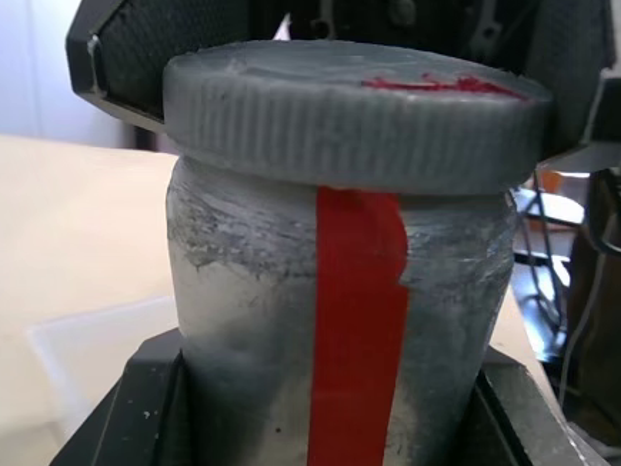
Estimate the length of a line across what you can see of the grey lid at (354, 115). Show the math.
Physical span ≈ 4.1 cm
Opposite edges: (165, 94), (541, 136)
Apparent span = √((541 - 165)² + (136 - 94)²) = 378 px
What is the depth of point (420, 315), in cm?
6.2
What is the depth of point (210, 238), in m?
0.06
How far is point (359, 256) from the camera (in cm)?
5.9
